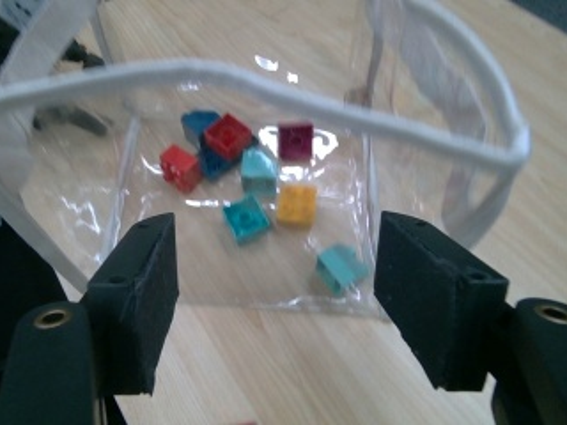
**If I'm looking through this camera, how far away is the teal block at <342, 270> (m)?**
Roughly 0.292 metres

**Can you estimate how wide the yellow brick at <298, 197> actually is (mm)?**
Roughly 32 millimetres

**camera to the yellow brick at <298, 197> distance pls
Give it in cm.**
Roughly 33.4 centimetres

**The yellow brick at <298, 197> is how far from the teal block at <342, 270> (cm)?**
Roughly 7.6 centimetres

